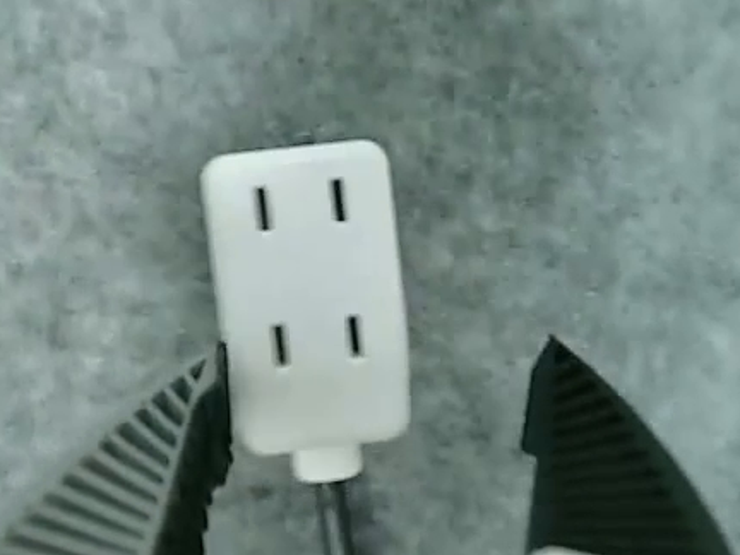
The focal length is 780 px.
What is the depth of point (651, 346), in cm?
15.0
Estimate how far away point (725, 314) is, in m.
0.15
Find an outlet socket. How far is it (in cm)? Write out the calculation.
Location: (304, 292)
Edge pixels: (292, 148), (329, 480)
Apparent size = sqrt((329 - 292)**2 + (480 - 148)**2) = 334 px
Actual size ~ 5.7 cm
Depth = focal length * actual size / apparent size = 780 * 5.7 / 334 = 13.3 cm
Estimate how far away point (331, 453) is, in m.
0.13
